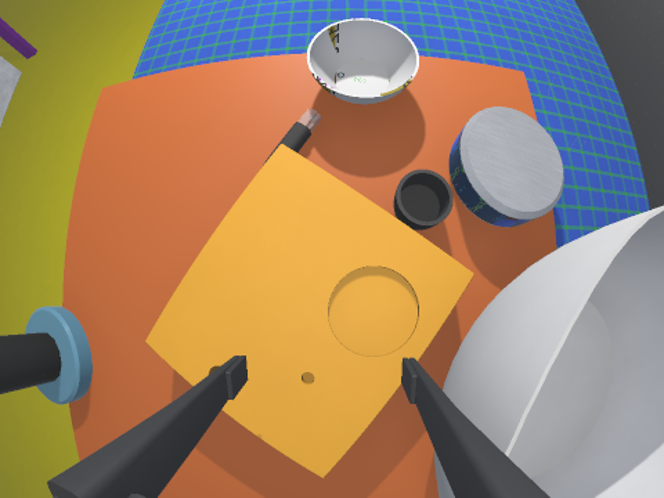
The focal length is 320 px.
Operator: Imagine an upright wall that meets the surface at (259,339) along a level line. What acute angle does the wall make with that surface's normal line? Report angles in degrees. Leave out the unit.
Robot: 0
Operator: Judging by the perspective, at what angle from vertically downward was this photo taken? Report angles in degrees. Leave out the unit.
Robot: 8
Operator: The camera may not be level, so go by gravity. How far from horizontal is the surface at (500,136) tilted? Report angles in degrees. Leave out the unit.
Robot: 0
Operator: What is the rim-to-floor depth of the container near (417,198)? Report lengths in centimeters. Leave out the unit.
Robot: 2.0
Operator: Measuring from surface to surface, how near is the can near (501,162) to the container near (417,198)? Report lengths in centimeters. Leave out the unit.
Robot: 1.2
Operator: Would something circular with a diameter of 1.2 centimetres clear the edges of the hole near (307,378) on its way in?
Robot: Nope
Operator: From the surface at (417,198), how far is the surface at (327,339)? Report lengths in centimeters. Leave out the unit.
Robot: 11.3
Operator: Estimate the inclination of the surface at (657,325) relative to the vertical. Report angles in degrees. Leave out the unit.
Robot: 16
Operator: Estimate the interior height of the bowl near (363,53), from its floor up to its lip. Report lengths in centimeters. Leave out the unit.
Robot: 3.2
